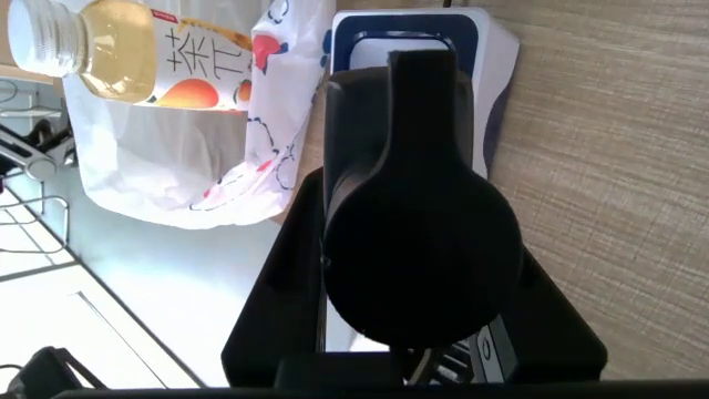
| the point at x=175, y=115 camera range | 14.3in. |
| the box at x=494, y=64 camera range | 7.4in. |
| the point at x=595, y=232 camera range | 8.1in. |
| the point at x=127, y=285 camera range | 78.4in. |
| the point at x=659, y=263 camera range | 7.5in. |
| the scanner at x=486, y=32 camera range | 6.8in. |
